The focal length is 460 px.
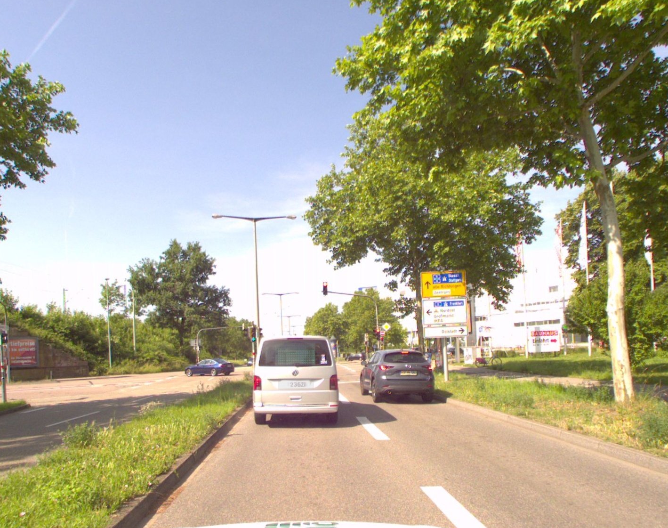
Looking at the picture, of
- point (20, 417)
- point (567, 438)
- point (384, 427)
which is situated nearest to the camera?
point (567, 438)

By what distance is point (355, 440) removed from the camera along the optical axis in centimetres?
760

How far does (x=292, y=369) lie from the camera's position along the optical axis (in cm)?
937

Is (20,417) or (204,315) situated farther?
(204,315)

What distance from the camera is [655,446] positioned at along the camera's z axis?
6364 millimetres

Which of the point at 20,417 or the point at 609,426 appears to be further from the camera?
the point at 20,417

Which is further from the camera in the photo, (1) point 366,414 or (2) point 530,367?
(2) point 530,367

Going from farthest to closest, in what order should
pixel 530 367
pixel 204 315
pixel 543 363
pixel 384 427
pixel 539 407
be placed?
pixel 204 315 > pixel 543 363 > pixel 530 367 > pixel 539 407 > pixel 384 427

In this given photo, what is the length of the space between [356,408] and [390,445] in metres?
5.15

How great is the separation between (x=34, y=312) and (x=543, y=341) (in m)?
48.4

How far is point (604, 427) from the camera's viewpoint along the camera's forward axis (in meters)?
7.57

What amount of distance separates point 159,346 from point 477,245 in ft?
172

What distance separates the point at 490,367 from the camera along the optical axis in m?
29.8

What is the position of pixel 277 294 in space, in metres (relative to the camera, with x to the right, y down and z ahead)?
(-8.19, 4.35, 64.76)

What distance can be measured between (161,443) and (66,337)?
47374mm

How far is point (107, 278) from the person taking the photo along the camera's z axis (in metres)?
47.1

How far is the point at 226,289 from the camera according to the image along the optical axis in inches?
3099

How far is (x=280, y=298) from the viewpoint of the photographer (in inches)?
2540

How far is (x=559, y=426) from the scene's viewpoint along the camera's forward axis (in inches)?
322

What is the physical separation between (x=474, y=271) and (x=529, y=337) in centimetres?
1578

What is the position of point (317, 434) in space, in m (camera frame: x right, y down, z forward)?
(-0.30, 3.12, 8.09)

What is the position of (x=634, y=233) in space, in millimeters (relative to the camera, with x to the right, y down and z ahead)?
(7944, -702, 13270)

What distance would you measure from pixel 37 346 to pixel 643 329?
154 feet
